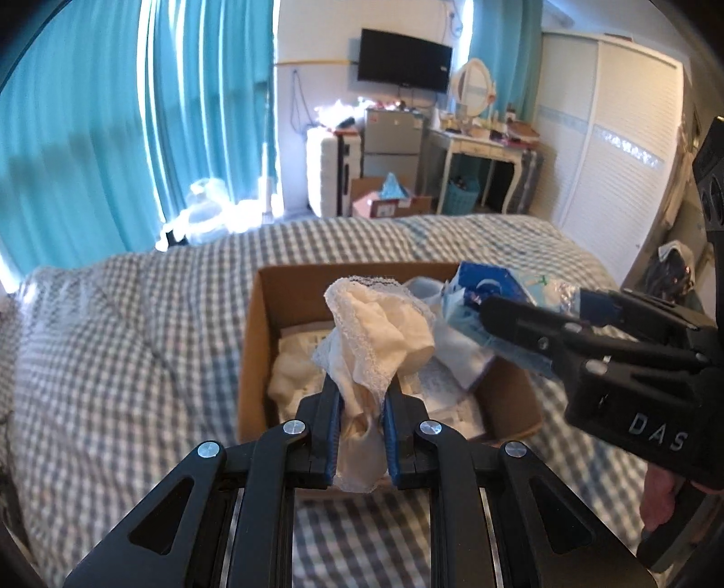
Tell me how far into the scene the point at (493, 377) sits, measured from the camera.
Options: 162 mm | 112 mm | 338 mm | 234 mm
234 mm
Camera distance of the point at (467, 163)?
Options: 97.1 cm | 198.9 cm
198.9 cm
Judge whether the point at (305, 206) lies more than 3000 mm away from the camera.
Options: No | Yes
No
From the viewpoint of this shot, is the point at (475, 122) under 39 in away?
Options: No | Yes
No
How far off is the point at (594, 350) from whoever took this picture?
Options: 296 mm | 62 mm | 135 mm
62 mm
